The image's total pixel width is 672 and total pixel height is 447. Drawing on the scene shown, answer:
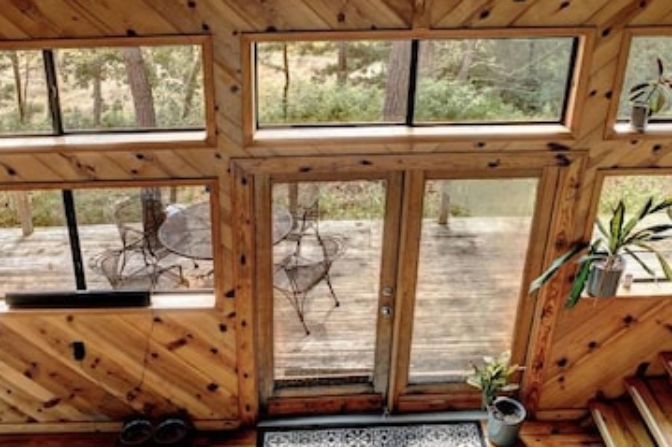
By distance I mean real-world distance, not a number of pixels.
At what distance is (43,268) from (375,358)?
2353 millimetres

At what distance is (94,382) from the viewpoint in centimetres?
470

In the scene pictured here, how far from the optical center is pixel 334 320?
474cm

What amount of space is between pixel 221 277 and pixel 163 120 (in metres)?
1.05

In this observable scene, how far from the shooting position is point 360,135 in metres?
4.10

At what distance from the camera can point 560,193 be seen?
4304 millimetres

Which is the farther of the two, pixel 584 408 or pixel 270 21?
pixel 584 408

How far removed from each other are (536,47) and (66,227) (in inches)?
122

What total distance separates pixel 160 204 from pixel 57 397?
5.47ft

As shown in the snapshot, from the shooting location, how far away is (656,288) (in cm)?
463

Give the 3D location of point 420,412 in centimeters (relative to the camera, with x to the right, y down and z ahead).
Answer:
(63, 143, 501)

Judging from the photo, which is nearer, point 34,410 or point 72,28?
point 72,28

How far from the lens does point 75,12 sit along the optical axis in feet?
12.2

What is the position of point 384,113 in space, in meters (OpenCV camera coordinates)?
(0.30, -0.67, 4.19)

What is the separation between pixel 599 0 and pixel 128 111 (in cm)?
278

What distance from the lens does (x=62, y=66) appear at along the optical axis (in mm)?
3962

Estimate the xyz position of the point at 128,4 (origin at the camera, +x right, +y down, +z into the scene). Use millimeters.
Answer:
(-1116, -1167, 3724)

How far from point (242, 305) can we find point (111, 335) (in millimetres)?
933

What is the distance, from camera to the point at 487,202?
14.5 ft

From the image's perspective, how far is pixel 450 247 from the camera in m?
4.57
